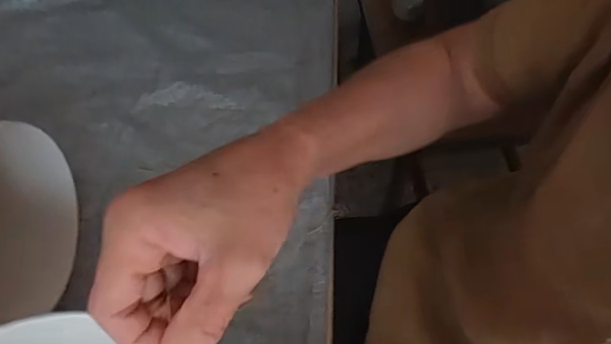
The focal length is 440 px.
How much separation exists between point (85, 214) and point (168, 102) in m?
0.159

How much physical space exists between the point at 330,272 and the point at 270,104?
0.216 m

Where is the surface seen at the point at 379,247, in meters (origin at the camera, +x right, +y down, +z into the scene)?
(0.086, 0.087, 0.512)

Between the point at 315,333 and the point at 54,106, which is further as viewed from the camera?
the point at 54,106

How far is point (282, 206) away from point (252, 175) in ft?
0.067

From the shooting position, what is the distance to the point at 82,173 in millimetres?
469

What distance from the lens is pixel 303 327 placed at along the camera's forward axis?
393 mm

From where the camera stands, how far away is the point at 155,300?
0.223 m

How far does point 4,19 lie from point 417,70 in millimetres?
565

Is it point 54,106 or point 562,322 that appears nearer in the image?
point 562,322

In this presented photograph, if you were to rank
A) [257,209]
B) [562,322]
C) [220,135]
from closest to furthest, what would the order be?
[257,209] → [562,322] → [220,135]

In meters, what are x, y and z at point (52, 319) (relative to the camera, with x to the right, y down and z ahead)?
(-0.147, 0.085, 0.258)

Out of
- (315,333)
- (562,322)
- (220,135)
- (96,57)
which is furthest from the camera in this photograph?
(96,57)

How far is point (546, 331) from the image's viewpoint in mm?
254

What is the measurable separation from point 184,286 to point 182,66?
377 mm

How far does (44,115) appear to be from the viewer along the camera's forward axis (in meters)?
0.504

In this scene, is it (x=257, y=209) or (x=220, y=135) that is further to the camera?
(x=220, y=135)

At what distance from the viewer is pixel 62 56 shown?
1.839 ft

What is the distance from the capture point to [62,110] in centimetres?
51.2

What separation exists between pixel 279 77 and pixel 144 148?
183 millimetres

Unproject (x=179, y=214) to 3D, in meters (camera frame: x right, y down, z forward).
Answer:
(-0.056, 0.018, 0.195)

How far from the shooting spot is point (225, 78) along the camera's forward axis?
0.550 meters

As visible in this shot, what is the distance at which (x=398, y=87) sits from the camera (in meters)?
0.321
